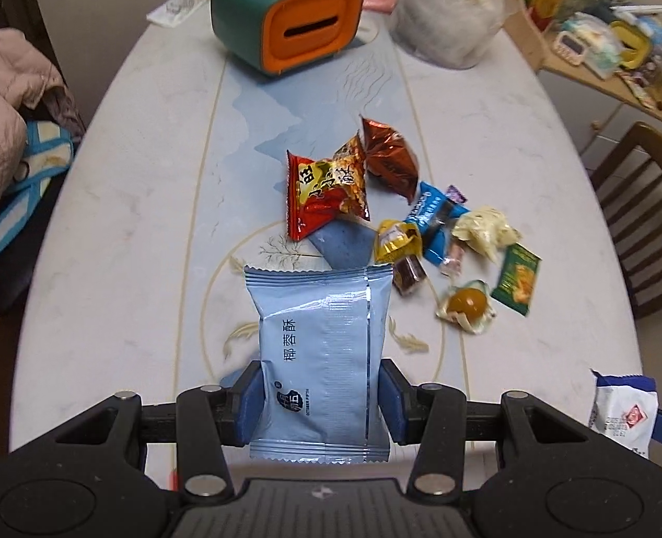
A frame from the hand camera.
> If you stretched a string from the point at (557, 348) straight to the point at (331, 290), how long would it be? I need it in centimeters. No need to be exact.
39 centimeters
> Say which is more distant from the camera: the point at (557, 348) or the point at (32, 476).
The point at (557, 348)
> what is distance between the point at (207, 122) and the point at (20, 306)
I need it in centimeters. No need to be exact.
60 centimeters
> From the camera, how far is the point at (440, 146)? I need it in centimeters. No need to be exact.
52 centimeters
